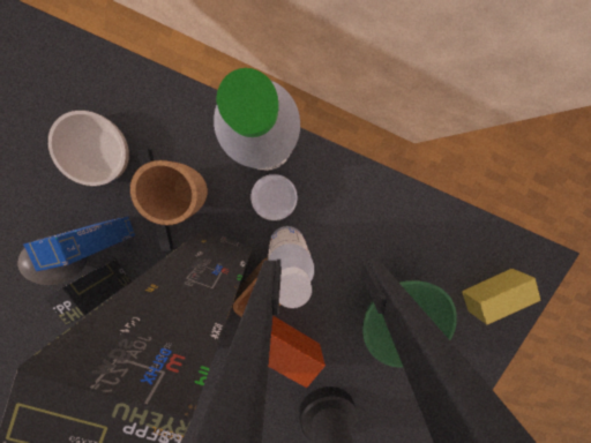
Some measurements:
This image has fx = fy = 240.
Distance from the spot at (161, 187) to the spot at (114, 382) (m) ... 0.22
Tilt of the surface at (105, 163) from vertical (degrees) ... 90
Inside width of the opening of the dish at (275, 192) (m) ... 0.05
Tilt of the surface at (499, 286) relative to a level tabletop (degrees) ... 89
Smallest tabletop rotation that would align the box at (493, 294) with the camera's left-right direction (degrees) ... 25
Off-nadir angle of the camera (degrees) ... 12
